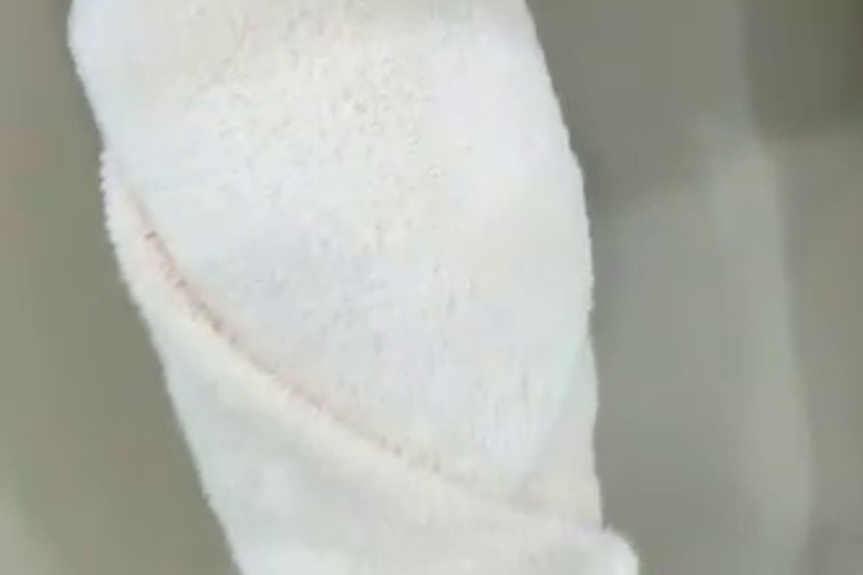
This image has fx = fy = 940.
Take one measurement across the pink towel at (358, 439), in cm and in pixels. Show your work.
Actual size ≈ 7.0 cm
Opposite edges: (202, 489), (595, 365)
Size in the image = √((595 - 202)² + (489 - 365)²) = 412 px
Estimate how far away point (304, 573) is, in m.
0.155
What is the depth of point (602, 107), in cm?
20.8
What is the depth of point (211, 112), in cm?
12.8
